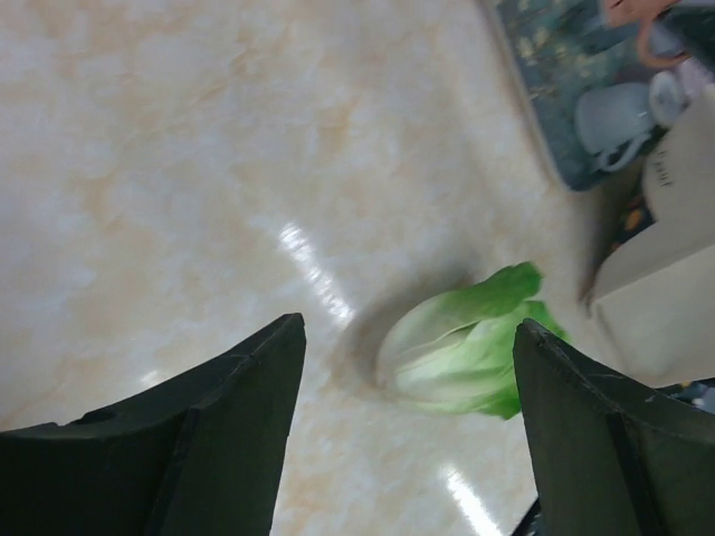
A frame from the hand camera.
From the viewpoint of this photo, the surface at (444, 156) is 0.489 m away.
Of the surface at (203, 306) and the surface at (390, 269), the lower depth value goes to the surface at (203, 306).
The camera is separated from the surface at (222, 331) by 0.376 m.
The surface at (496, 504) has a depth from the camera of 0.494 m.
Of the two, the surface at (684, 298) and the surface at (104, 264), the one nearest the camera is the surface at (104, 264).
The distance of the surface at (390, 269) from the surface at (222, 331) is about 0.158 m.
